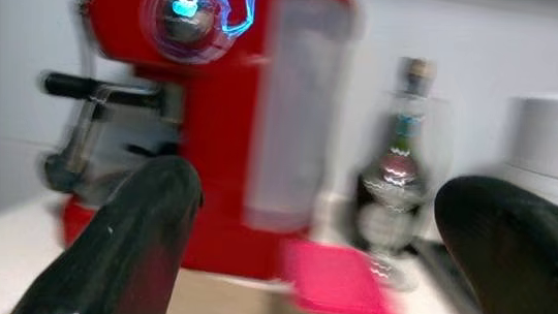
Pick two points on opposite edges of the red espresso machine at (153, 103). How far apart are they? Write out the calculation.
True size ≈ 32.4 cm
Edges: (44, 82), (327, 137)
Size in the image = √((327 - 44)² + (137 - 82)²) = 288 px
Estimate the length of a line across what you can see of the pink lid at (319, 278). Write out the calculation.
True size ≈ 6.5 cm
Edges: (283, 274), (380, 285)
Size in the image = √((380 - 283)² + (285 - 274)²) = 98 px
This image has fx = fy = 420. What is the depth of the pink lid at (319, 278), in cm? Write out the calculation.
Depth = focal length · true size / size in the image = 420 · 6.5 / 98 = 27.9 cm
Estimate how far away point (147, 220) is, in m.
0.07
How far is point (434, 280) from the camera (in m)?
0.47
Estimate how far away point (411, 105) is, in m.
0.51
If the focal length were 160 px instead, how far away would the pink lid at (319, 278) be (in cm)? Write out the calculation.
Depth = focal length · true size / size in the image = 160 · 6.5 / 98 = 10.6 cm
